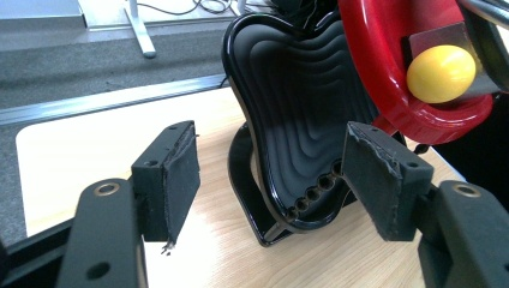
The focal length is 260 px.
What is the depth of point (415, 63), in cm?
14.5
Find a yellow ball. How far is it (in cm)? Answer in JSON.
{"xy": [441, 75], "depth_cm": 13.5}
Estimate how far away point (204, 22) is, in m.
1.818
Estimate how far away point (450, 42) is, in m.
0.153
